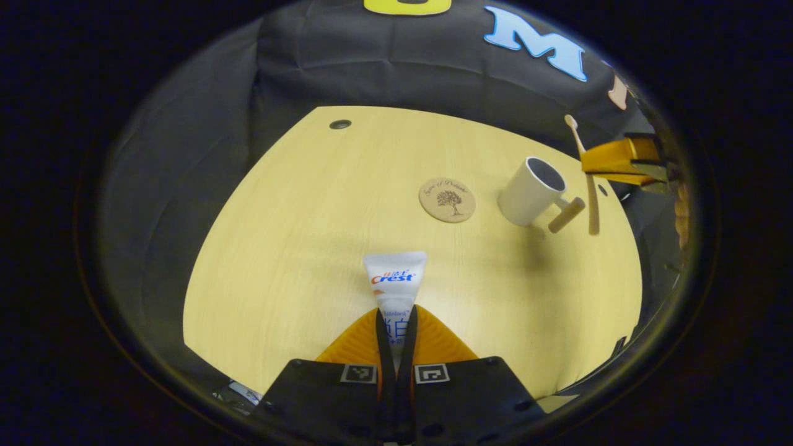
Q1. Rotate this picture by 180°. Which side is the cup on relative to the white toothpaste tube, right or left?
A1. left

Q2. If you pull the cup toward the centre of the photo, on which side of it are you, left or right?
A2. left

